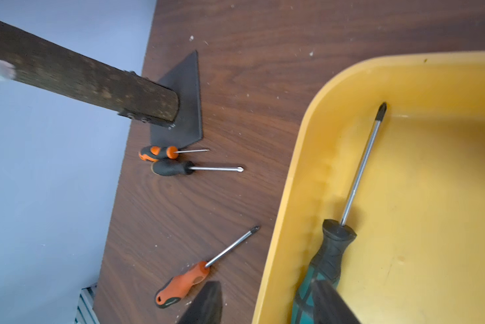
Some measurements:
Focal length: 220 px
Should a planner that only sees the right half of the picture be able to grasp the orange-and-black screwdriver at (153,153)?
no
Taking the orange-and-black screwdriver at (153,153) as zero, is the gripper's sideways error toward the camera's left or right?
right
